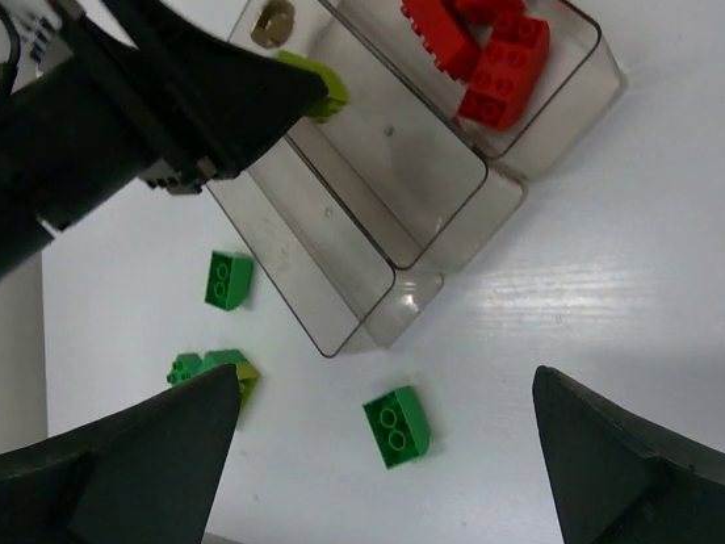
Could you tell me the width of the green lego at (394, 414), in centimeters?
The green lego at (394, 414) has a width of 4 cm.
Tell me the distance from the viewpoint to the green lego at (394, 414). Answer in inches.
Seen from the camera, the green lego at (394, 414) lies at a depth of 14 in.
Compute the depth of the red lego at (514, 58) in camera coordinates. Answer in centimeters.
The red lego at (514, 58) has a depth from the camera of 30 cm.
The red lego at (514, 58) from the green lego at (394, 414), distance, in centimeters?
The Euclidean distance from the red lego at (514, 58) to the green lego at (394, 414) measures 23 cm.
